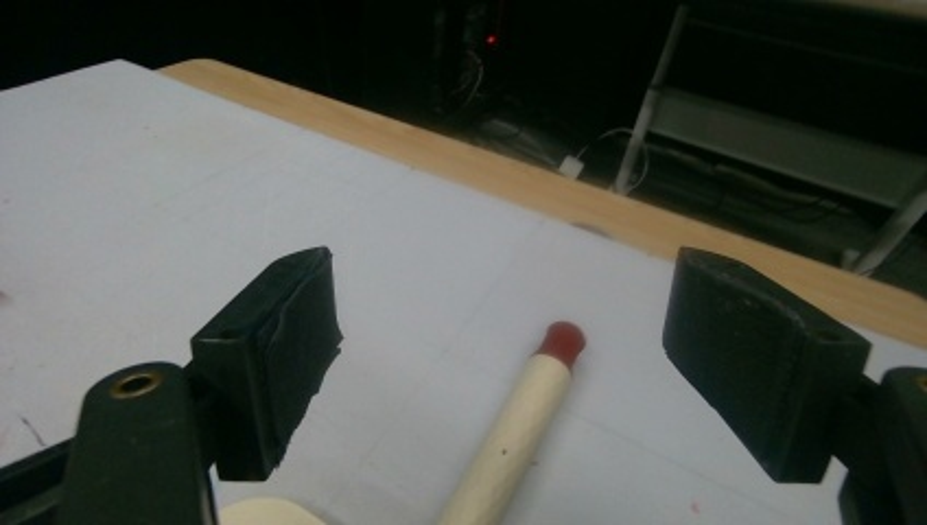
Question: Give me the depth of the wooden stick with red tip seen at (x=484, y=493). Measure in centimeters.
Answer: Roughly 18.4 centimeters

